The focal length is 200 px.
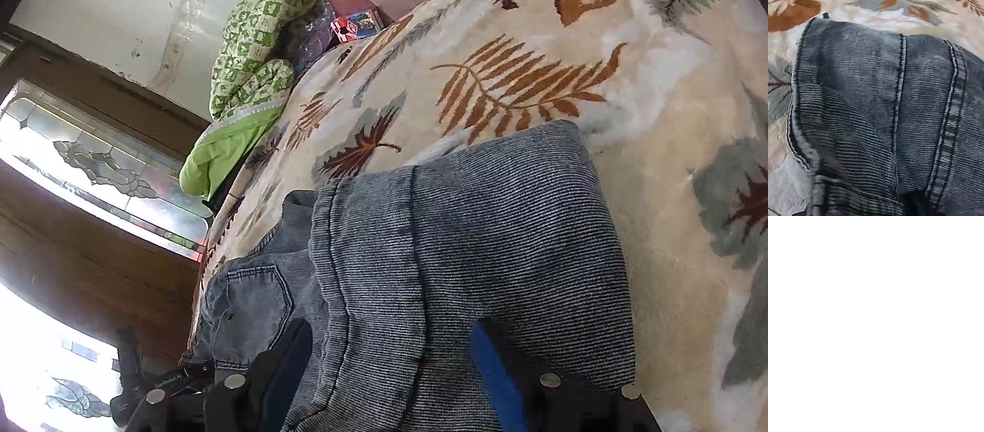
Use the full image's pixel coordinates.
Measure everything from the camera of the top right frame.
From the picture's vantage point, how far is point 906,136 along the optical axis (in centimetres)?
10.8

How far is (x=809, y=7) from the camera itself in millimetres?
198

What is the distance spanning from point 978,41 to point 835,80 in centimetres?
23.5

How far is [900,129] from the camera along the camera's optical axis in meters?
0.11

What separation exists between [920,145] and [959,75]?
5.6 cm

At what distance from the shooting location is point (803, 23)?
0.18 meters

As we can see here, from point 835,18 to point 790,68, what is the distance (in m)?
0.08

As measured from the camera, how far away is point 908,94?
4.48 inches

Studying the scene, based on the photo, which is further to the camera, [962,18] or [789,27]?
[962,18]

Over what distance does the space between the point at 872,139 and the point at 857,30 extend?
0.07m

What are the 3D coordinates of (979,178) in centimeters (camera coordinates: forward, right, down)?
(10.4, 6.4, 4.0)

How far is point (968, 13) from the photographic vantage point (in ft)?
0.96

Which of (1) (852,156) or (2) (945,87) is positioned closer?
(1) (852,156)

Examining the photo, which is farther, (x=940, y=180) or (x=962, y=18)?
(x=962, y=18)

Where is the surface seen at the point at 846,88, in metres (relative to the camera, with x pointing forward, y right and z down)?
(0.109, -0.016, -0.011)

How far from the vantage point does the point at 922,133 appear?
10.8cm

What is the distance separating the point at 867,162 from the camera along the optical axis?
0.293ft

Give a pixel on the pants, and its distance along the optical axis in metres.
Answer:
(933, 122), 0.110 metres
